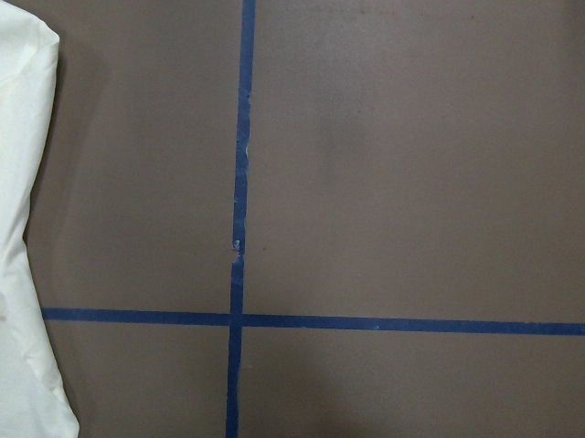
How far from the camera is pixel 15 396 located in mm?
329

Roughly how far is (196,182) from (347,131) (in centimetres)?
12.4

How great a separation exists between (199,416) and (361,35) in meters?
0.326

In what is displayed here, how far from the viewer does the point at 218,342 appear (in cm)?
33.4

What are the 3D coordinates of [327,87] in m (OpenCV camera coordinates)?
(0.026, -0.101, 0.328)

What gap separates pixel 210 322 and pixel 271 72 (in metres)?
0.201

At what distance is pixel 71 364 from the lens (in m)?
0.334

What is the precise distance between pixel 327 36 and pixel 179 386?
0.979ft

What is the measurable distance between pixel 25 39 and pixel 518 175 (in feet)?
1.301

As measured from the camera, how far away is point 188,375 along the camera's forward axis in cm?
33.5

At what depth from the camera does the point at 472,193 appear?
33.1 centimetres

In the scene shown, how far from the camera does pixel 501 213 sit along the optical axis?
0.332m

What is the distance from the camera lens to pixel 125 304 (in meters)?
0.333

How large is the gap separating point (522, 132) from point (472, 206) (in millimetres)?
70

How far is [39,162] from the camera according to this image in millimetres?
323

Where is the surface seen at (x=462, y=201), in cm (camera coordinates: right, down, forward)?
(13.2, -1.3, 33.1)

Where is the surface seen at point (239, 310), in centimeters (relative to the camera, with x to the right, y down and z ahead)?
(-4.3, 7.4, 33.3)

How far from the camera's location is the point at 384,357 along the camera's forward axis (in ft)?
1.101
